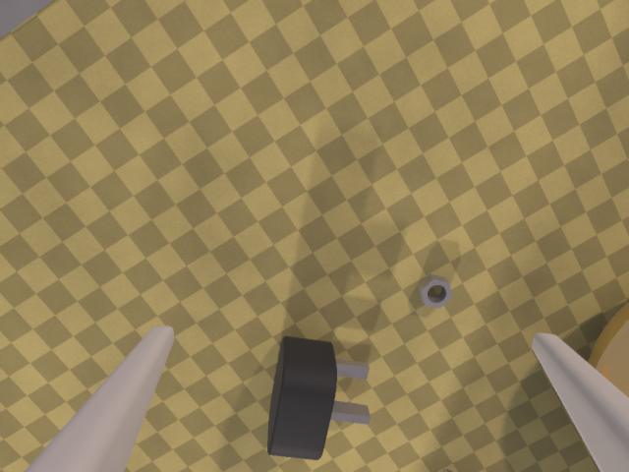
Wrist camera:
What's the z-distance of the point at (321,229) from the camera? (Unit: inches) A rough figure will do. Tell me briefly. It's roughly 9 inches from the lens.
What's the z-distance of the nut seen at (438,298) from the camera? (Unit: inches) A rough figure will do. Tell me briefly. It's roughly 9 inches from the lens.
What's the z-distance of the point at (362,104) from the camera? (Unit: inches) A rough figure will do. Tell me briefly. It's roughly 8 inches from the lens.
